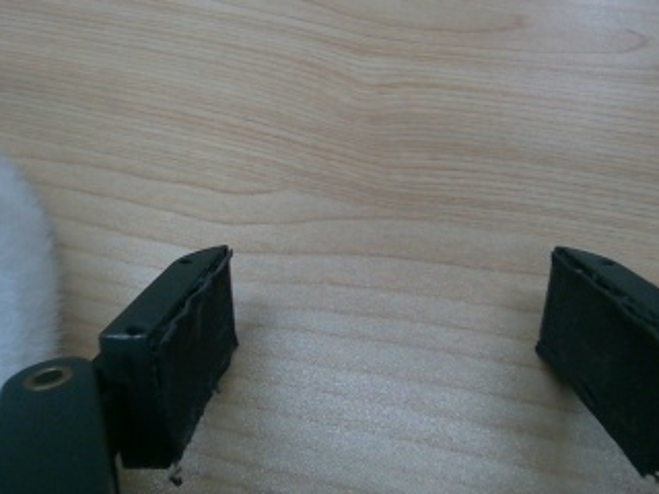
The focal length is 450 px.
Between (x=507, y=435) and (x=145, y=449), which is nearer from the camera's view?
(x=145, y=449)

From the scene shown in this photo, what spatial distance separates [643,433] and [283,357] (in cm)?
7.0

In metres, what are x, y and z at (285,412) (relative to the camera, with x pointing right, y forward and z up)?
(-0.009, 0.098, -0.036)

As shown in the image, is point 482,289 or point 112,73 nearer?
point 482,289

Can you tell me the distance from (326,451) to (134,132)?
0.356ft

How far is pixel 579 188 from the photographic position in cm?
12.4

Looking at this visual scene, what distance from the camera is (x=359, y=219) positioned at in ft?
0.398

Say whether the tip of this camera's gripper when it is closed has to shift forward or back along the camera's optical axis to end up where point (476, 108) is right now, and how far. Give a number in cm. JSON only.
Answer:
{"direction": "forward", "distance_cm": 2.8}

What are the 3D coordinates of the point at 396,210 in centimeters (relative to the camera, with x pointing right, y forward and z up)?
(1.8, 12.2, 1.0)

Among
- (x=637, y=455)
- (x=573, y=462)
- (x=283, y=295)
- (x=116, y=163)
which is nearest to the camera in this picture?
(x=637, y=455)

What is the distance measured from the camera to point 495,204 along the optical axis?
0.398 ft

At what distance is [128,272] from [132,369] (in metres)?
0.061

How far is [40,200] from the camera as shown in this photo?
129 millimetres

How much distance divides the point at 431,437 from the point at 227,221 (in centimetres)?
7.4

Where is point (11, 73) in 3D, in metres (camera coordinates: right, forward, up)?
(-0.108, 0.156, 0.059)

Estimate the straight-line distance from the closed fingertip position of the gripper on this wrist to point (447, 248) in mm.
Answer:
19

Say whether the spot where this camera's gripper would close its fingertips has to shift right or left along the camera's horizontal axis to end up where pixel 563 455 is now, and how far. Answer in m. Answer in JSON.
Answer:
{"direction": "right", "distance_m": 0.035}

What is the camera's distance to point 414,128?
0.137 m

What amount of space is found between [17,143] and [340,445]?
0.131 meters

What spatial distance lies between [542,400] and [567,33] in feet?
0.428

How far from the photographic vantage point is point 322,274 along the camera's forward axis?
0.114m

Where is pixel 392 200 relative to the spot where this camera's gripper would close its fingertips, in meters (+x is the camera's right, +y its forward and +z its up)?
(0.004, 0.012, 0.019)

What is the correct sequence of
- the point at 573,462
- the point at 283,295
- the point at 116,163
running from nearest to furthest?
the point at 573,462, the point at 283,295, the point at 116,163

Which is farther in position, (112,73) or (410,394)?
(112,73)

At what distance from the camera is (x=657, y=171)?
126mm

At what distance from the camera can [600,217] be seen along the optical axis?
11.8 cm

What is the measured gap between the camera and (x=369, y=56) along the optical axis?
153 millimetres
